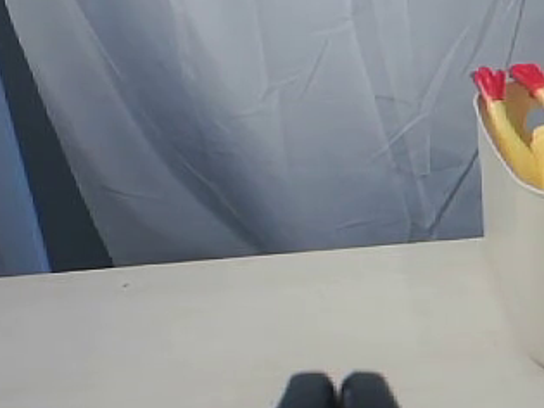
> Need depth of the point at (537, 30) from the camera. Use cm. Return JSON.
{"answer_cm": 83.0}
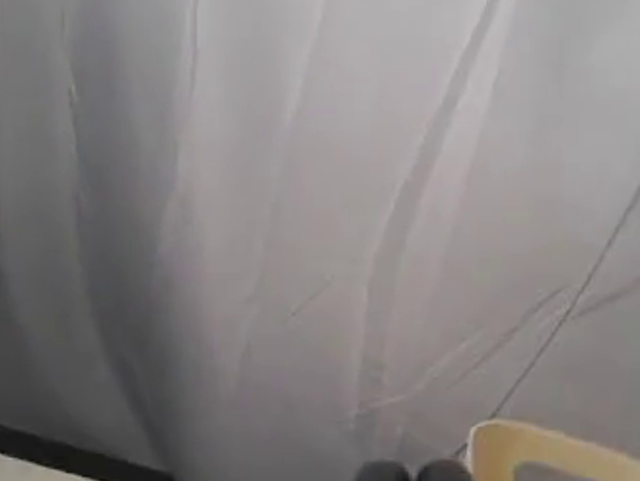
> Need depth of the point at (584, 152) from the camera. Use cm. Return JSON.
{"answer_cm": 74.4}
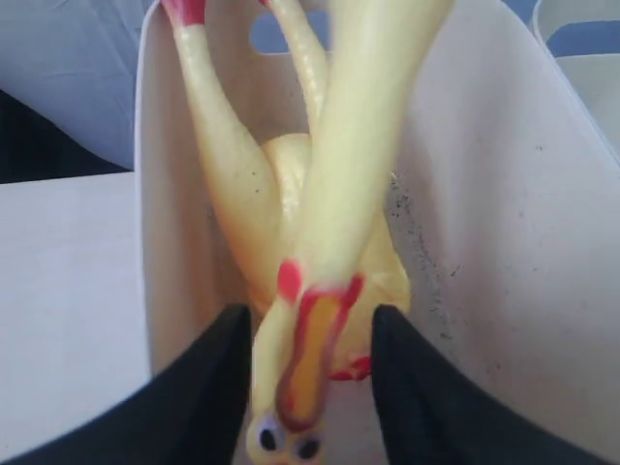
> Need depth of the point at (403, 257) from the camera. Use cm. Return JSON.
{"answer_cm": 32.3}
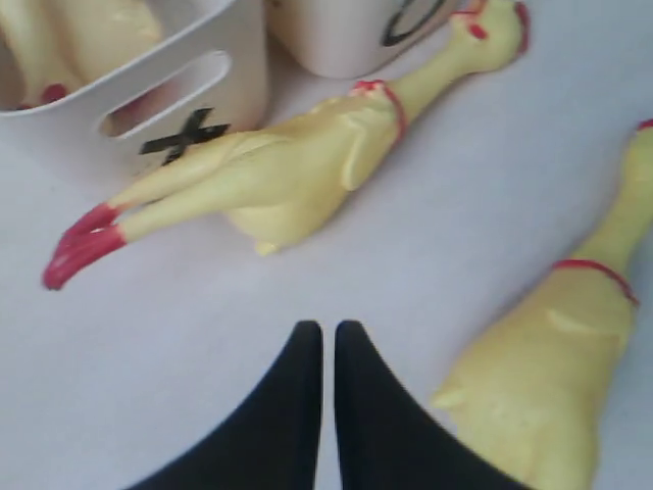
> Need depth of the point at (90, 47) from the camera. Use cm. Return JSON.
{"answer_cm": 33.6}
